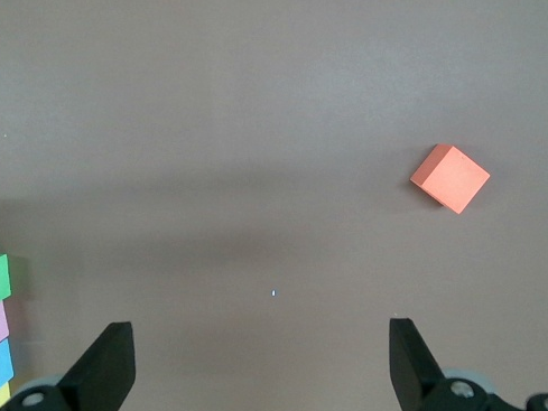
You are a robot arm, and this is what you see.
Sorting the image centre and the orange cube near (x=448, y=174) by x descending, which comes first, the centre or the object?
The object.
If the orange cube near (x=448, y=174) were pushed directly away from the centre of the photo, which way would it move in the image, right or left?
Right.
